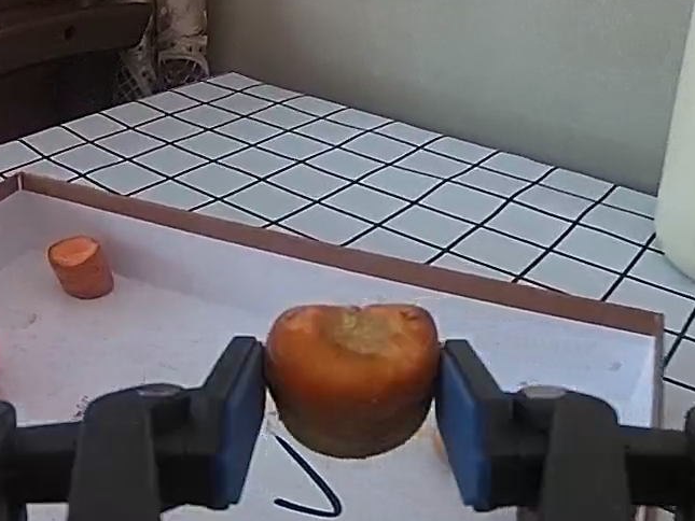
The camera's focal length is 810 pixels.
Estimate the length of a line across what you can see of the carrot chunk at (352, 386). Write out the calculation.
True size ≈ 2.7 cm
Edges: (352, 306), (352, 459)
Size in pixels = 459 - 306 = 153 px
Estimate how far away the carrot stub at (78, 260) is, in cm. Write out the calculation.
True size ≈ 3.3 cm
Edges: (69, 238), (95, 298)
Size in pixels = √((95 - 69)² + (298 - 238)²) = 65 px
Depth = focal length × true size / size in pixels = 810 × 3.3 / 65 = 41.1 cm
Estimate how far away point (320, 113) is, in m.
0.668
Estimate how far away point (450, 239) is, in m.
0.474
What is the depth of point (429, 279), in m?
0.349
